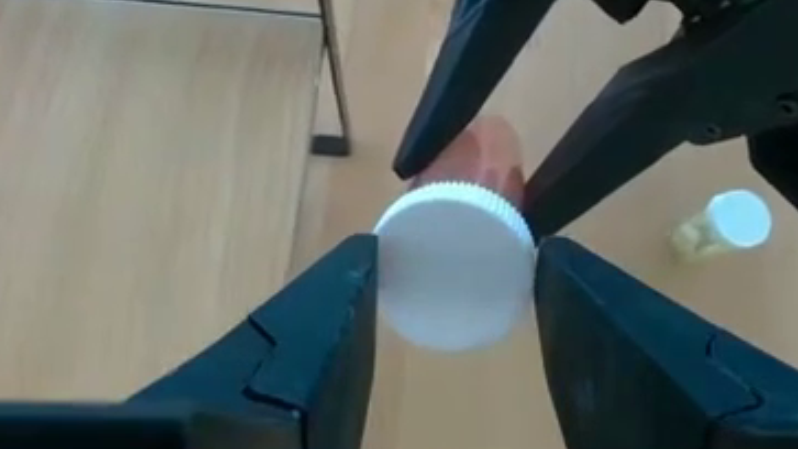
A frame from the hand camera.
wrist-cam TCP alignment to the white cap at (453,265): left 0.001 metres, then up 0.000 metres
the white cap at (453,265) camera depth: 0.111 metres
